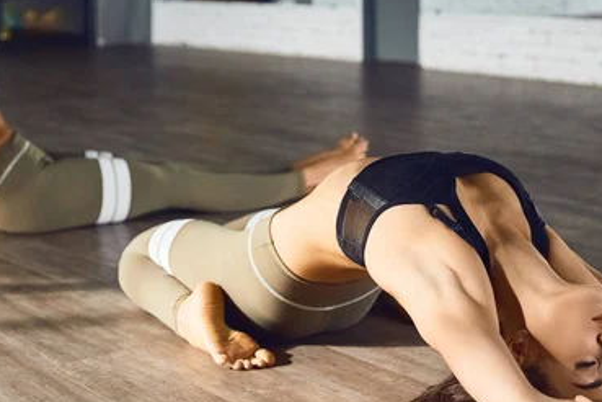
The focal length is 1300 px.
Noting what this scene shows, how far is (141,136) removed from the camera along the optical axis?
573 centimetres

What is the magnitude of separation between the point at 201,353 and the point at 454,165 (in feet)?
2.78

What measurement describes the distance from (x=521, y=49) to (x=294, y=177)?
15.1ft

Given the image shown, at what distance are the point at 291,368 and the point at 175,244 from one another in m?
0.40

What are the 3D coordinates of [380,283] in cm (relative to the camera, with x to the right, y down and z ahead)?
(12, 13, 199)

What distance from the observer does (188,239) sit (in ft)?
9.09

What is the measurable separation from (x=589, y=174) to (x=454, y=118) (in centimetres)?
161

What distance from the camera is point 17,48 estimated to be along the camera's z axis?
10.7 m

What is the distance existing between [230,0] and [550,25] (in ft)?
10.9

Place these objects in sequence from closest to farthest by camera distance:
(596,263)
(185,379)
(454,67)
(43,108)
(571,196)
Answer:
(185,379), (596,263), (571,196), (43,108), (454,67)

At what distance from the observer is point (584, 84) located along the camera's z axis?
7.73 m

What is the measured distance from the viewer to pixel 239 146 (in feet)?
17.9

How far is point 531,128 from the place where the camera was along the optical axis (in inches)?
233

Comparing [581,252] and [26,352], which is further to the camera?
[581,252]

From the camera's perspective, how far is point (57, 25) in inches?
452

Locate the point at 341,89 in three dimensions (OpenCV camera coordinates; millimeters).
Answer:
(237, -650, 7590)

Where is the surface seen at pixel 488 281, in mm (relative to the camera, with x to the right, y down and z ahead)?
(274, 118, 1915)

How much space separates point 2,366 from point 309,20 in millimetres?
7459

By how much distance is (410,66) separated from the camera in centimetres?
896

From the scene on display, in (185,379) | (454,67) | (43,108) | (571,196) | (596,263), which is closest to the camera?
(185,379)

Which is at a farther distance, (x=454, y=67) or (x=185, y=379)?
(x=454, y=67)

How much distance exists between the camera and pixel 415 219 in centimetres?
198
